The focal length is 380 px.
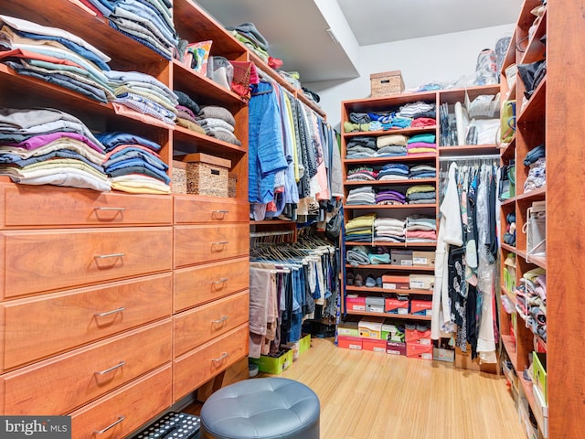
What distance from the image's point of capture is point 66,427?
1.16m

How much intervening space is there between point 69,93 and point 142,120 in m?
0.29

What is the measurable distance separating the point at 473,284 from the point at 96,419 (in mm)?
2551

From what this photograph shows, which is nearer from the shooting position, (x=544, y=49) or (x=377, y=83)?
(x=544, y=49)

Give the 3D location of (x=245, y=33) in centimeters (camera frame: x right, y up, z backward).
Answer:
(-29, 116, -235)

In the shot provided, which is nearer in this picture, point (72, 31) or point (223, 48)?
point (72, 31)

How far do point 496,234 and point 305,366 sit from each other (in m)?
1.76

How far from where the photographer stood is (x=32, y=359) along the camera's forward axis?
107cm

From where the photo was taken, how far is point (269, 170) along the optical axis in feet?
7.13

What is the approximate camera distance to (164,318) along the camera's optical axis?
5.13 feet

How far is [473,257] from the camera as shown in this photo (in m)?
2.80

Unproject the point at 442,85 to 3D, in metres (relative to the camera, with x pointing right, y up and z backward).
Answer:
(1.32, 1.18, -3.31)

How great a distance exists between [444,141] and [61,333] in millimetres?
3139

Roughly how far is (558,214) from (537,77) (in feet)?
2.10

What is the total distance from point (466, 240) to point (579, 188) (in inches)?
61.4

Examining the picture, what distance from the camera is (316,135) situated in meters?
2.81

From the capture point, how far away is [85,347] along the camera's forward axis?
4.02ft

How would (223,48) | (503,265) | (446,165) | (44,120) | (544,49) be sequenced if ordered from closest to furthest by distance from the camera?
(44,120)
(544,49)
(223,48)
(503,265)
(446,165)

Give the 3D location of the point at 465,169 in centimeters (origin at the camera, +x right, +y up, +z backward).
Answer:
(139, 40, -301)

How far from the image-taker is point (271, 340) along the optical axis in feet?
8.38

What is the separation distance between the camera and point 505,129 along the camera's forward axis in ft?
8.08

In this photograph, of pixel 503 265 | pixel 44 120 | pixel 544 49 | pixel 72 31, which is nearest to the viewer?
pixel 44 120

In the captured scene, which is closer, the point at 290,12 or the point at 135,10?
the point at 135,10
